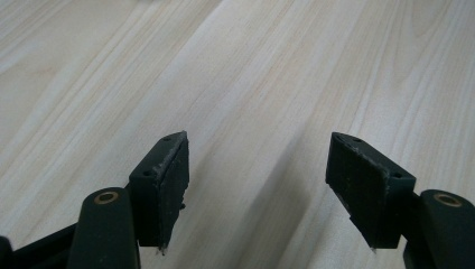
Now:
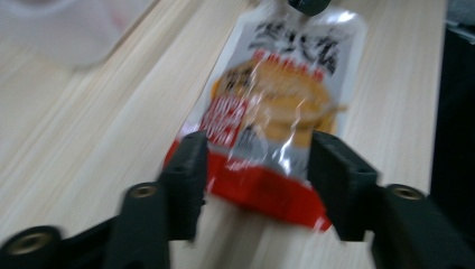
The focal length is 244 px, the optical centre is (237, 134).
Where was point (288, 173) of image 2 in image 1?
moved
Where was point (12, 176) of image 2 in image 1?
[79, 94]
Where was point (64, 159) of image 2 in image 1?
[129, 84]
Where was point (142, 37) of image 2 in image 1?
out of view
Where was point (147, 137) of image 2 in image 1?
[213, 71]
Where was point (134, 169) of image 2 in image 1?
[200, 101]
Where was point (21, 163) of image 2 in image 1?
[87, 82]
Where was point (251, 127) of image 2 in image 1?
moved
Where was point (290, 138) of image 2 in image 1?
moved
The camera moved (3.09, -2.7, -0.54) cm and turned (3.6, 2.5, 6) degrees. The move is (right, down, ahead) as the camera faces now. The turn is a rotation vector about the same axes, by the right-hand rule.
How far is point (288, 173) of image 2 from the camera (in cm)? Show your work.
In image 1: it moved, so can't triangulate
Estimated depth ≈ 12.7 cm
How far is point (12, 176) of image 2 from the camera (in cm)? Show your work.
In image 1: (79, 94)
Lens distortion: small
With the camera's turn undone = (79, 94) rotated by (-3.6, -2.5, -6) degrees = (62, 126)
Parallax in x = 62 - 12 = 50 px
Pixels from centre = 62 - 237 = -175 px
Depth = (focal length * move right - pixels from centre * move ahead) / parallax = (244 * 3.09 - (-175) * (-0.54)) / 50 = (753.96 - 94.5) / 50 = 659.46 / 50 = 13.2 cm
